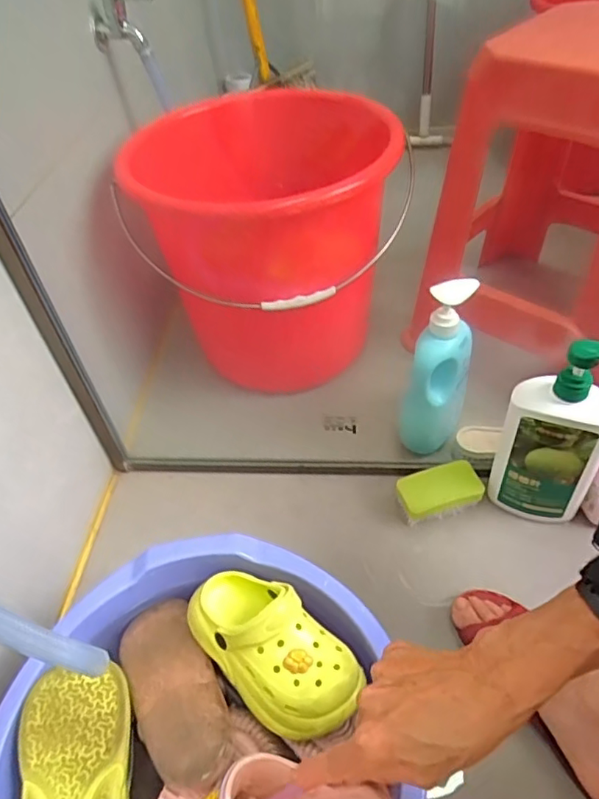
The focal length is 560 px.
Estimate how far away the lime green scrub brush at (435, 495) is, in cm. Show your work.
Edges: (399, 503), (479, 477)
Actual size parallel to the image plane ~ 11.2 cm
Apparent size = sqrt((479 - 399)**2 + (503 - 477)**2) = 84 px
Distance = focal length * actual size / apparent size = 560 * 11.2 / 84 = 74.7 cm
